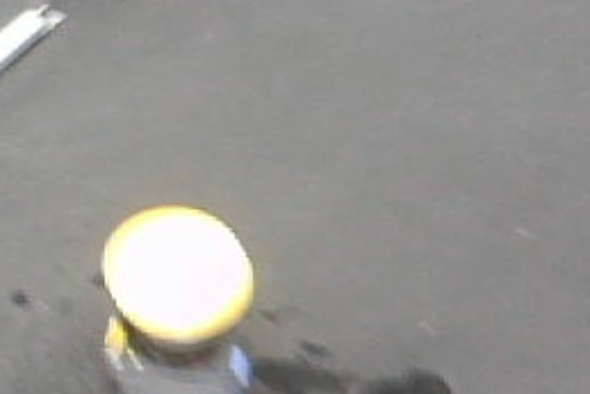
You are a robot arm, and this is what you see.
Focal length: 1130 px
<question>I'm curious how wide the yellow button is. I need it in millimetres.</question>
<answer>Just about 39 millimeters.</answer>
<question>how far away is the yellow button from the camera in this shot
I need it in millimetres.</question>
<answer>306 millimeters, roughly.</answer>
